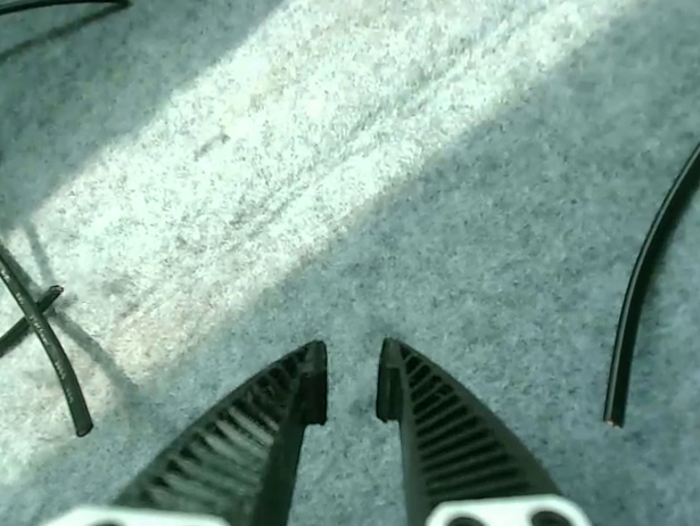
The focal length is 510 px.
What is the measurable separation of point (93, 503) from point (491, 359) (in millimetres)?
137

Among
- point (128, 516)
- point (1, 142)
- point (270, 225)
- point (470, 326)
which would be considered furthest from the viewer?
point (1, 142)

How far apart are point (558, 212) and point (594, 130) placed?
0.030 meters

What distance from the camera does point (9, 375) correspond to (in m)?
0.192

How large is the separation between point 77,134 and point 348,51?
11.5cm

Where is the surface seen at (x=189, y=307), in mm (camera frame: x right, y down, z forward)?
(-56, 16, 182)

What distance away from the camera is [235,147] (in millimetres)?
194

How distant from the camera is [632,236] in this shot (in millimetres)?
153

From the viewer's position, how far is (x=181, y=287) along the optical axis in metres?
0.184

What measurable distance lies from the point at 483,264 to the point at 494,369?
0.033 metres

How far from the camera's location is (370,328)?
0.165 meters

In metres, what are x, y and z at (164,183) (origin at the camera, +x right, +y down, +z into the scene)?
(-0.070, -0.030, 0.197)

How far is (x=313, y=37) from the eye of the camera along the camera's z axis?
0.651ft

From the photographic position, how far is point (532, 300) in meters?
0.155

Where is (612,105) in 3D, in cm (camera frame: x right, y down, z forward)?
(8.6, -5.1, 16.4)

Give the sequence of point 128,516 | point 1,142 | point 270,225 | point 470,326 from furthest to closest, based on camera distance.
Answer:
point 1,142 → point 270,225 → point 470,326 → point 128,516

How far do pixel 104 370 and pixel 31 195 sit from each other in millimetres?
82

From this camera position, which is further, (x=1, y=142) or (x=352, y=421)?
(x=1, y=142)

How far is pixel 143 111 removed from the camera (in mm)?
209

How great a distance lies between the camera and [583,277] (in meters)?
0.153

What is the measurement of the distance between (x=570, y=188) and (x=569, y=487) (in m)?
0.089

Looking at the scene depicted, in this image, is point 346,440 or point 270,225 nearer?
point 346,440

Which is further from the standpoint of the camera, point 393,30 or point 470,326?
point 393,30
